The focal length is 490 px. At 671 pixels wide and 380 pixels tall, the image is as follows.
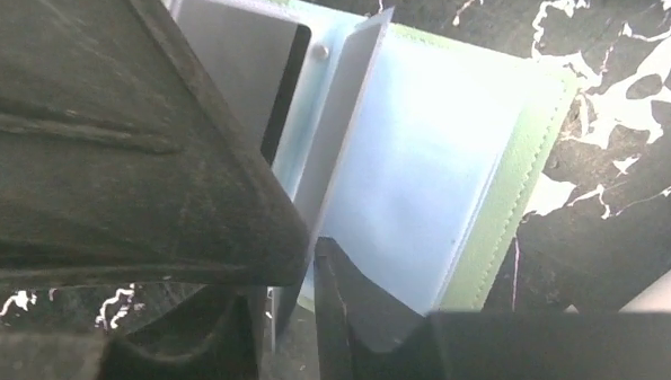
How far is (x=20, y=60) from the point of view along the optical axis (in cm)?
6.3

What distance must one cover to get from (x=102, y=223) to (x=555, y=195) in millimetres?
133

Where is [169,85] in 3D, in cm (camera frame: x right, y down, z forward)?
(-2.6, -1.6, 7.4)

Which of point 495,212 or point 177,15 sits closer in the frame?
point 495,212

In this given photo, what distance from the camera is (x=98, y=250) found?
0.254 feet

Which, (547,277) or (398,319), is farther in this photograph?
(547,277)

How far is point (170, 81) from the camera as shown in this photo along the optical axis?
0.243 ft

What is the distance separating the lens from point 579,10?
0.498ft

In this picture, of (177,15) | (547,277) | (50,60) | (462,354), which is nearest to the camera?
(462,354)

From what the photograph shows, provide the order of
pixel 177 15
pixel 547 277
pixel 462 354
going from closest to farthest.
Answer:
pixel 462 354 < pixel 547 277 < pixel 177 15

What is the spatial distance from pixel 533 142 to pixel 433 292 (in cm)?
5.8

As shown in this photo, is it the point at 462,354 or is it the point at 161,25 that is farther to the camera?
the point at 161,25

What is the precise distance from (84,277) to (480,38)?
0.451ft

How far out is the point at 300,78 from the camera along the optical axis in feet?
0.589

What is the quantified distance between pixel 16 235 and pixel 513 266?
0.460ft

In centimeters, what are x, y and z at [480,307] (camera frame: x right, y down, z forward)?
(4.7, 3.8, 16.5)

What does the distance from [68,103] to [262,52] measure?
122 millimetres

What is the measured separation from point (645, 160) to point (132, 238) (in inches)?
5.63

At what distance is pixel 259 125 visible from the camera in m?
0.186

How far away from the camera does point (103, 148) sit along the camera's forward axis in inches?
2.86

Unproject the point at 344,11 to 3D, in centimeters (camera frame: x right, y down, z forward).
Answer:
(0.3, -6.4, 17.4)

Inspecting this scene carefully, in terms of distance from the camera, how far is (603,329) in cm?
3.6

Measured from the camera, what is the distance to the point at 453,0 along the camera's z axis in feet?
0.534
